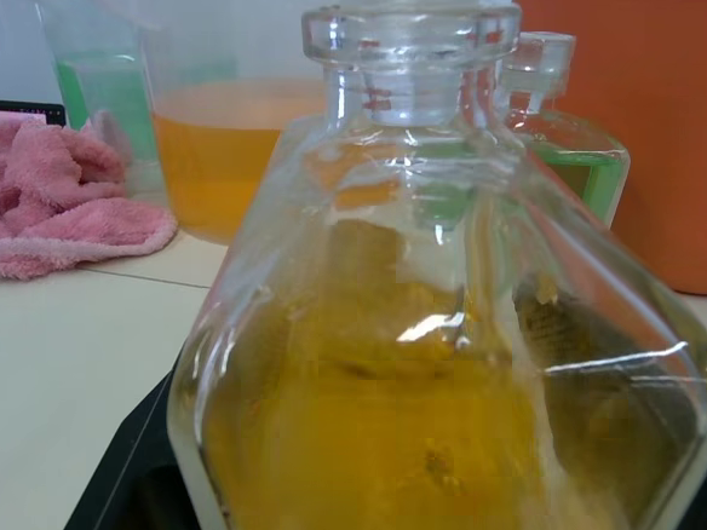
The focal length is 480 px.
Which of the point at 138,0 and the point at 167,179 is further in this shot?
the point at 167,179

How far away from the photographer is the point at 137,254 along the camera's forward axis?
0.275m

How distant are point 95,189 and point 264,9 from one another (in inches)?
6.07

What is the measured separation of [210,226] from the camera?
0.960ft

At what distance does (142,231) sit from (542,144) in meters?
0.226

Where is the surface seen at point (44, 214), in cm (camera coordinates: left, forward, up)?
(18.1, 27.8, 2.9)

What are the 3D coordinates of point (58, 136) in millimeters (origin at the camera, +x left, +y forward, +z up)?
(181, 290, 79)

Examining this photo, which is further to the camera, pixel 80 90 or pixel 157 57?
pixel 80 90

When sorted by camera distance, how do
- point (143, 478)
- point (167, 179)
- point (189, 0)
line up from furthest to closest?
1. point (167, 179)
2. point (189, 0)
3. point (143, 478)

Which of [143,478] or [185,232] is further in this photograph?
[185,232]

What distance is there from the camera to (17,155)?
28.4cm

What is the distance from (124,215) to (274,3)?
150 millimetres

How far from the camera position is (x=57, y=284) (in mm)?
251

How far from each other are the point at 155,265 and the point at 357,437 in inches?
9.48

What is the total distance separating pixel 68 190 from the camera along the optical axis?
280 millimetres

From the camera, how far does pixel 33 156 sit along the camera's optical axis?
0.280 meters

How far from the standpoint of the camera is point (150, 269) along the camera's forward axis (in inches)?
10.61

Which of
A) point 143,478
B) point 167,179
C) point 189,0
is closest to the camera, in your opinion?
point 143,478

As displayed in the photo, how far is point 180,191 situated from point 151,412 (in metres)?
0.247

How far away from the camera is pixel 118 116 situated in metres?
0.337

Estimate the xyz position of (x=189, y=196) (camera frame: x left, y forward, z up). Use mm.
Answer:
(100, 291, 42)

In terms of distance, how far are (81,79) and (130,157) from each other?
0.069 m

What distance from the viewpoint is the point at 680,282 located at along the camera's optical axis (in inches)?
9.88
